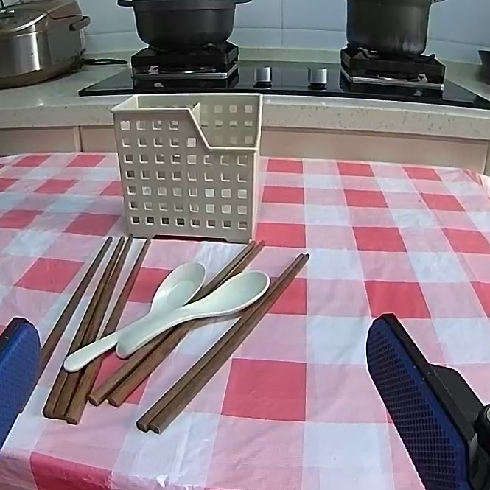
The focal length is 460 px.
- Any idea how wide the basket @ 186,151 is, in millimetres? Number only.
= 146
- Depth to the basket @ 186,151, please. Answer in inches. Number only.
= 18.1
